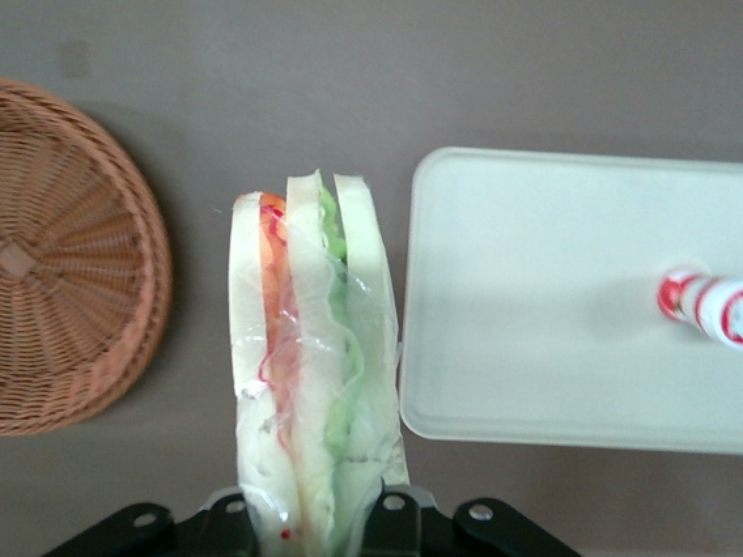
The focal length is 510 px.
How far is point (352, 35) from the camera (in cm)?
42.8
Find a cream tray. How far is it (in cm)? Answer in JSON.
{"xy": [552, 296], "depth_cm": 45.7}
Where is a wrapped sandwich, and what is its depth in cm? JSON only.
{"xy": [314, 385], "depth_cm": 12.3}
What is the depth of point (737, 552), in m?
0.498
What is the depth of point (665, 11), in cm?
42.2
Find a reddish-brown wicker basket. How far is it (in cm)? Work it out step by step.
Pixel: (34, 255)
Edges: (54, 97), (54, 428)
Size in pixels = 428 - 97 = 331 px
Actual size ≈ 26.9 cm
Distance from the camera = focal length × actual size / size in pixels = 510 × 26.9 / 331 = 41.4 cm
